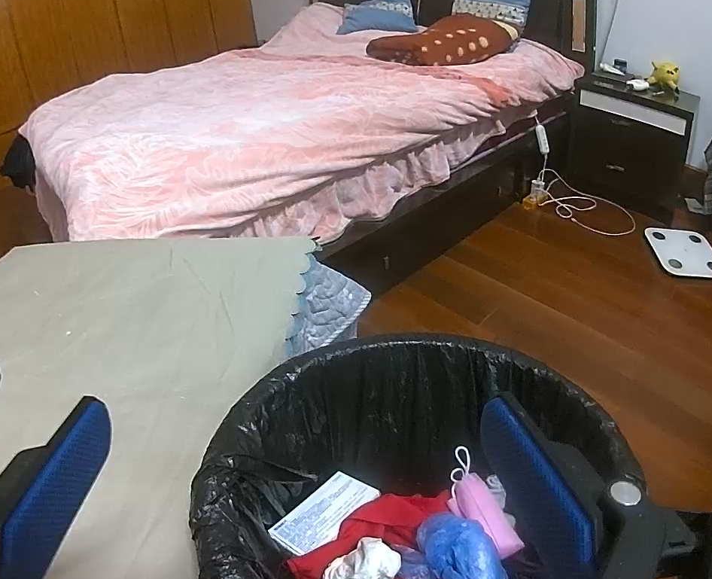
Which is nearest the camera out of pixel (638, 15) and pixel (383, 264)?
Pretty sure it's pixel (383, 264).
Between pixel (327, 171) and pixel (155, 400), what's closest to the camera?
It looks like pixel (155, 400) is nearer.
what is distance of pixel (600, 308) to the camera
Roughly 1204 millimetres from the viewpoint.
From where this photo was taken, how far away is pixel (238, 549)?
260 millimetres or so.
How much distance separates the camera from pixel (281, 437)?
Roughly 380 millimetres.
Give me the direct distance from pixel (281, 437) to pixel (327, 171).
Best guess: 736 millimetres.
